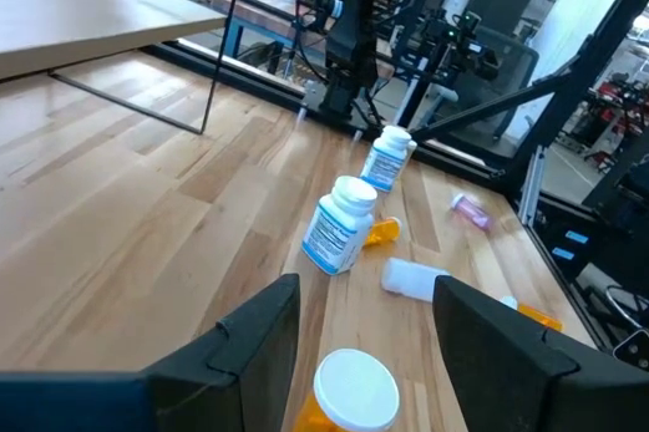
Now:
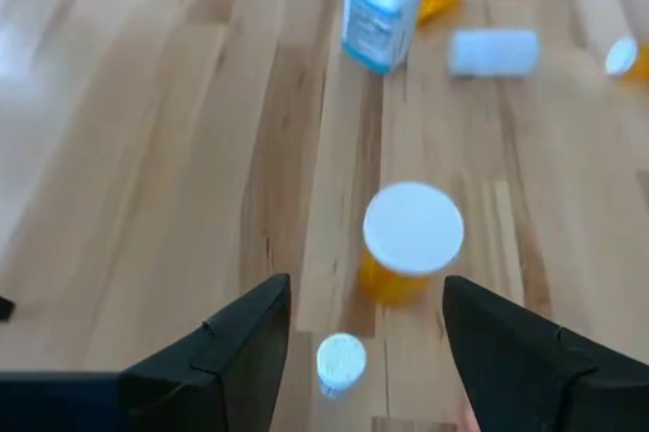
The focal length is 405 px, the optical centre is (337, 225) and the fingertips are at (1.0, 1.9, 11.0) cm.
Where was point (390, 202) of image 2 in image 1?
[340, 361]
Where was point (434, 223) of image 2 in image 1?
[376, 385]
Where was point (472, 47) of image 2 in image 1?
[402, 271]
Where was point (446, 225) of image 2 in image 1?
[386, 390]
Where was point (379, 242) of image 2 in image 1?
[329, 392]
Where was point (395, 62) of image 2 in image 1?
[342, 268]
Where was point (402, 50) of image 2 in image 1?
[350, 260]
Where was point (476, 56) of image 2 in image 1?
[404, 279]
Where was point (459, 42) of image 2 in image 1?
[393, 265]
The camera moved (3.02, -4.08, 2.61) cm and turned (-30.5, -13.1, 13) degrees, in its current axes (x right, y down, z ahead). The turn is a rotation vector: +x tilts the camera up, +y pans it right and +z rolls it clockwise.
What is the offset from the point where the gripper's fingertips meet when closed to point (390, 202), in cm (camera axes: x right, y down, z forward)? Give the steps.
Match in image 1: (340, 361)
Lens distortion: small
Without the rotation = (340, 361) rotated by (30.5, 13.1, -13) degrees = (440, 126)
Parallax in y = 126 - 202 = -76 px
Pixels from centre = 126 - 225 = -99 px
Depth = (focal length * move down - pixels from centre * move ahead) / parallax = (405 * (-4.08) - (-99) * 2.61) / (-76) = (-1652.4 - (-258.39)) / (-76) = -1394.01 / (-76) = 18.3 cm
Right of the camera = (x - centre x) * depth / focal length = (390 - 337) * 18.3 / 405 = 2.4 cm
Down from the camera = (y - centre y) * depth / focal length = (202 - 225) * 18.3 / 405 = -1.0 cm
Offset = (right, down, depth) - fingertips = (2.4, -1.0, 18.3) - (1.0, 1.9, 11.0) = (1.4, -2.9, 7.3) cm
Between the fingers? no
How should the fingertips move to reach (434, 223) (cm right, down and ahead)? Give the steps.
Match in image 1: (376, 385)
Lens distortion: small
Without the rotation = (376, 385) rotated by (30.5, 13.1, -13) degrees = (481, 141)
Parallax in y = 141 - 223 = -82 px
Pixels from centre = 141 - 225 = -84 px
Depth = (focal length * move down - pixels from centre * move ahead) / parallax = (405 * (-4.08) - (-84) * 2.61) / (-82) = (-1652.4 - (-219.24)) / (-82) = -1433.16 / (-82) = 17.5 cm
Right of the camera = (x - centre x) * depth / focal length = (434 - 337) * 17.5 / 405 = 4.2 cm
Down from the camera = (y - centre y) * depth / focal length = (223 - 225) * 17.5 / 405 = -0.1 cm
Offset = (right, down, depth) - fingertips = (4.2, -0.1, 17.5) - (1.0, 1.9, 11.0) = (3.2, -2.0, 6.5) cm
Between the fingers? no
